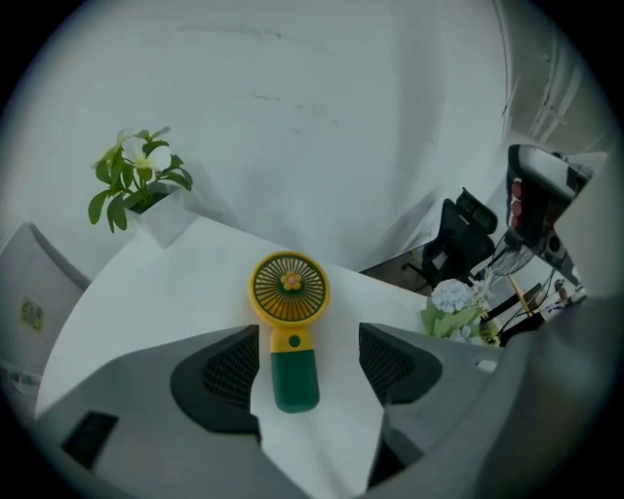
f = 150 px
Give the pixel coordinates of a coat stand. can't see any coat stand
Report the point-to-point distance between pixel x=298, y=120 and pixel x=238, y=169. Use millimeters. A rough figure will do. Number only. 162
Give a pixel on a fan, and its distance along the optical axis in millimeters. x=289, y=326, 128 mm
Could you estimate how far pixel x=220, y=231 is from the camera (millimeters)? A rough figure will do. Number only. 221
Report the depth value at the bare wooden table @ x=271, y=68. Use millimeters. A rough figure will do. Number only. not in the image
